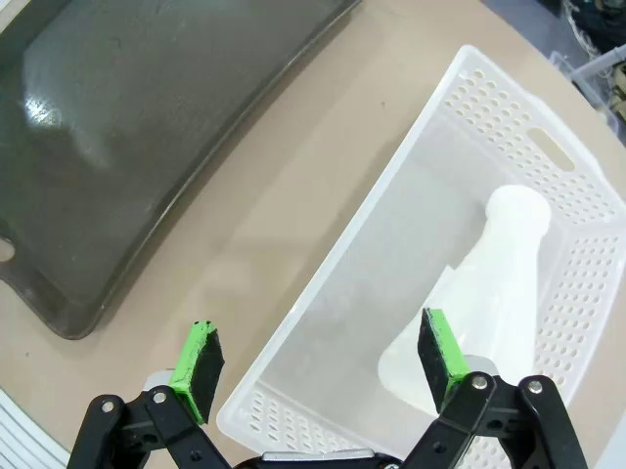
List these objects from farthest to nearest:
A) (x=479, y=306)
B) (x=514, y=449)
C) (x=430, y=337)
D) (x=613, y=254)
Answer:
(x=613, y=254), (x=479, y=306), (x=430, y=337), (x=514, y=449)

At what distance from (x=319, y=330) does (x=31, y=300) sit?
216mm

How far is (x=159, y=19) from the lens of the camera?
24.6 centimetres

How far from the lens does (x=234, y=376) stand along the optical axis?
0.237 m

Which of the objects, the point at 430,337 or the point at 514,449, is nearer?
the point at 514,449

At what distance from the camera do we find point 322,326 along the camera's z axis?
0.811 feet

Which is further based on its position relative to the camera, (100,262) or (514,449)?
(100,262)

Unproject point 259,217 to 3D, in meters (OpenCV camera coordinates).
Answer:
(-0.038, -0.018, 0.249)

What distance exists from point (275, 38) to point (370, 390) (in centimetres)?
28.9

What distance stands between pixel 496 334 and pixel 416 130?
13.3cm

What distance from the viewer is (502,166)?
0.911ft

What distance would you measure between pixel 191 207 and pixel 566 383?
30.9 centimetres

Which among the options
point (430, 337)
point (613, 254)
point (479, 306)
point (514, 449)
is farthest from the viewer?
point (613, 254)

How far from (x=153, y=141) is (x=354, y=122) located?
15.5cm

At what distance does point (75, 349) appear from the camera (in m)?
0.221

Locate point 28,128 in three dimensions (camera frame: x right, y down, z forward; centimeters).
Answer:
(-24.6, -9.9, 22.3)

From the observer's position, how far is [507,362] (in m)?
0.187

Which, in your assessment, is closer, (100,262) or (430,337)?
(430,337)

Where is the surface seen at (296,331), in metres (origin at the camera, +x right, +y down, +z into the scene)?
(-0.012, 0.063, 0.244)

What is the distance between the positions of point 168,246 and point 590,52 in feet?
8.754

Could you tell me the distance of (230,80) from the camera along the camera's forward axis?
249 mm

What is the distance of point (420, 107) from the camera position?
0.273 meters

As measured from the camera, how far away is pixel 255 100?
246mm
